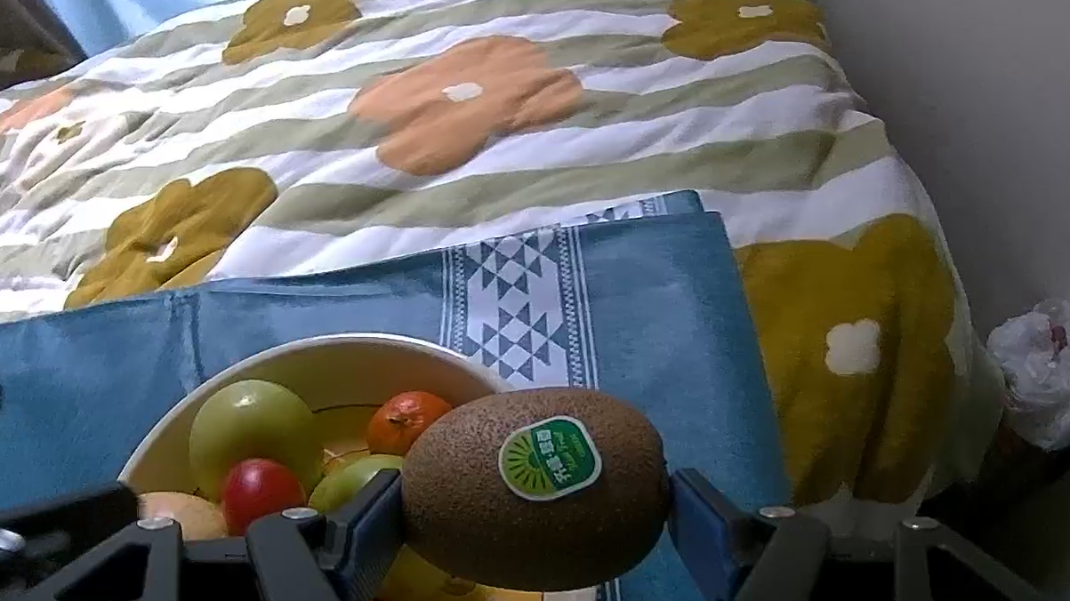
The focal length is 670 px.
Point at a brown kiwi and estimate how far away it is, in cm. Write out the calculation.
Pixel: (534, 490)
Edges: (402, 497), (667, 483)
Apparent span = √((667 − 402)² + (497 − 483)²) = 265 px
Physical span ≈ 5.3 cm
Depth = focal length × physical span / apparent span = 670 × 5.3 / 265 = 13.4 cm
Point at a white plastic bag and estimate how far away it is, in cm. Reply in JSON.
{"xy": [1049, 374], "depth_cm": 53.4}
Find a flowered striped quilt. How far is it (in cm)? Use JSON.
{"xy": [382, 108], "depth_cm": 78.6}
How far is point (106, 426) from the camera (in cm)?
30.0
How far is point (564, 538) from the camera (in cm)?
12.1
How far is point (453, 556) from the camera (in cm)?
12.5
